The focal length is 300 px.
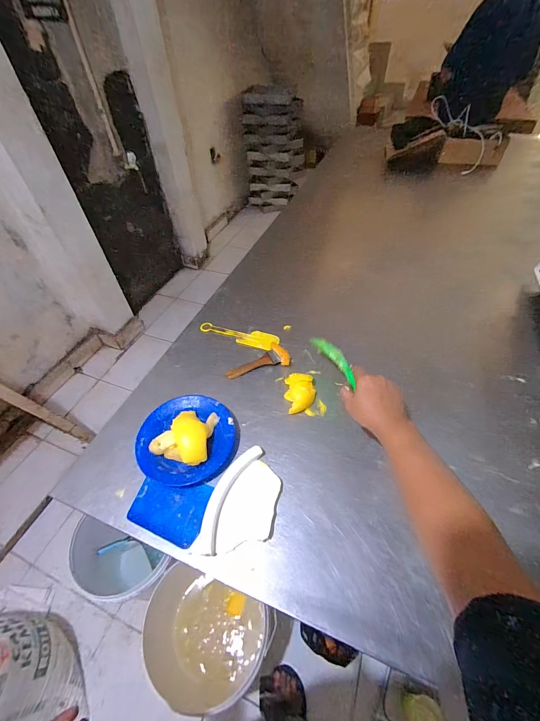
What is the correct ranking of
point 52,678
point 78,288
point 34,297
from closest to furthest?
point 52,678
point 34,297
point 78,288

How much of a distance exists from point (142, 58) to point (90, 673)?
2708 millimetres

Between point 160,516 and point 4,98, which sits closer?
point 160,516

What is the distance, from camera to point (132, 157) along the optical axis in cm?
164.9

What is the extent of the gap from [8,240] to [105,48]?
1109 mm

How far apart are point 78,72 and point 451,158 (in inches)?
72.32

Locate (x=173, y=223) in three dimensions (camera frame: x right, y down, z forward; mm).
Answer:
(-715, -1010, 2217)

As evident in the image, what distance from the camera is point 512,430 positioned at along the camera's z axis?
20.68 inches

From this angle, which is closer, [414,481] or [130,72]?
[414,481]

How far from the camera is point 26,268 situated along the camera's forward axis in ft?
4.598

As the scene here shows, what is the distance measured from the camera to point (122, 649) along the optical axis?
105.7cm

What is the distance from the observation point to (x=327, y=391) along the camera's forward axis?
23.48 inches

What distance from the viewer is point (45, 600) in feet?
3.681

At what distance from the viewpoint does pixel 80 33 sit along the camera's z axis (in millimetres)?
1387

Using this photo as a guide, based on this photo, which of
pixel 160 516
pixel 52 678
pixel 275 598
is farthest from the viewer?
pixel 52 678

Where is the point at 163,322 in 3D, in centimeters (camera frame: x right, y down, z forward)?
(-76.7, -27.3, 215.9)

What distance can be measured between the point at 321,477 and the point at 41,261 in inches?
65.12

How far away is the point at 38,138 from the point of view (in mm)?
1208

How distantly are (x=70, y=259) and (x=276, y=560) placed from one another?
5.739 feet

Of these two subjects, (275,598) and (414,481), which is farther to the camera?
(275,598)

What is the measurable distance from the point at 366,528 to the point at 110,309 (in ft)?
6.279

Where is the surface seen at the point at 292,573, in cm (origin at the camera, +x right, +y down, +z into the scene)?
(3.0, 28.7, 40.9)

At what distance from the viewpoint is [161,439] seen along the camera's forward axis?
50.5 cm
